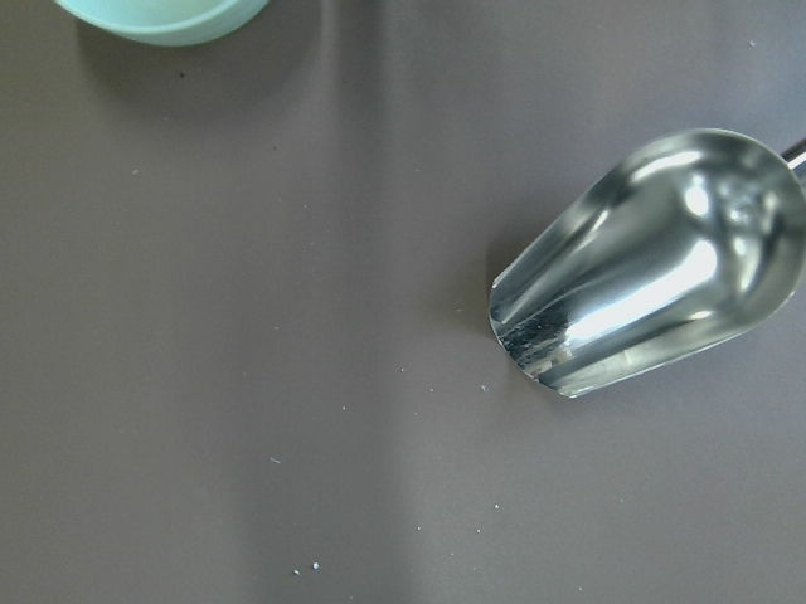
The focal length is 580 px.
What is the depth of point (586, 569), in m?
0.304
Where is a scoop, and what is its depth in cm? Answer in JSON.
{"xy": [678, 252], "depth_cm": 27.6}
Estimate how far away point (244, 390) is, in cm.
31.5
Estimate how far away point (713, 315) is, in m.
0.272
